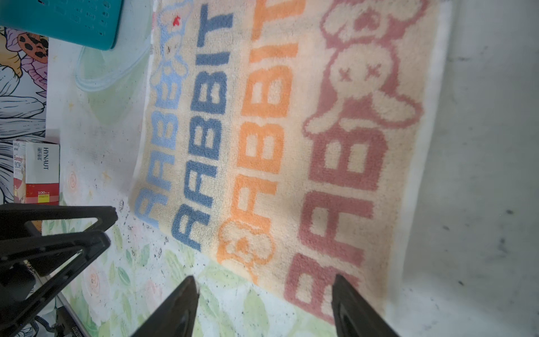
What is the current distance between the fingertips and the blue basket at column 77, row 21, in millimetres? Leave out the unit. 342
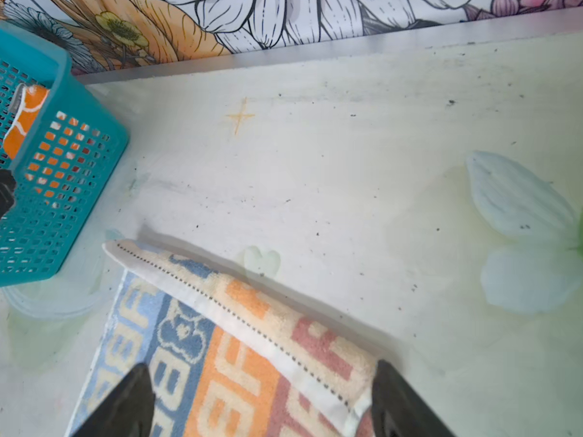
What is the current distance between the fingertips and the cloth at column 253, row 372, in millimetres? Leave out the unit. 150
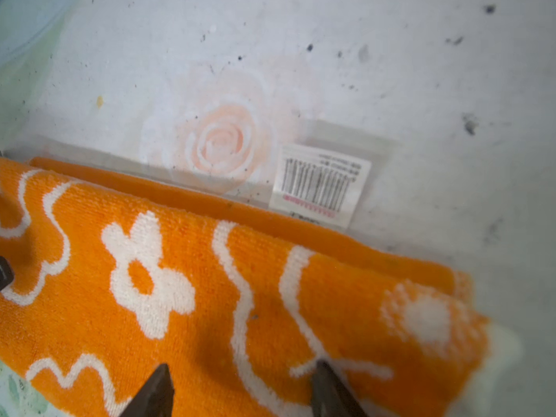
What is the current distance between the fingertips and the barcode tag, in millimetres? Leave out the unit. 74
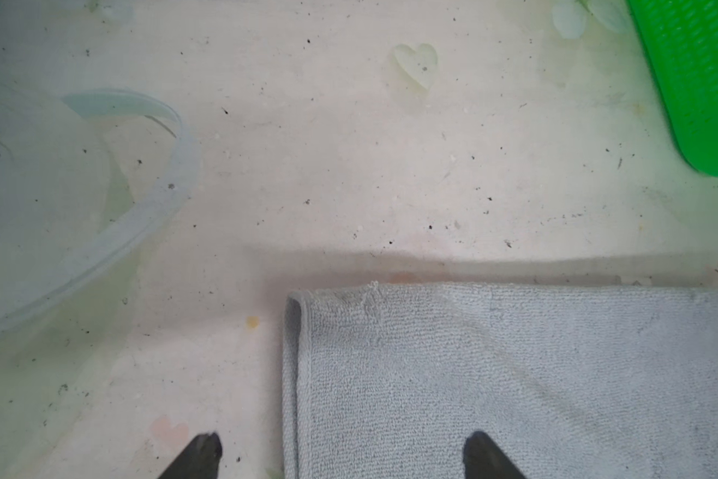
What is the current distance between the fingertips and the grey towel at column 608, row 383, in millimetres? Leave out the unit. 231
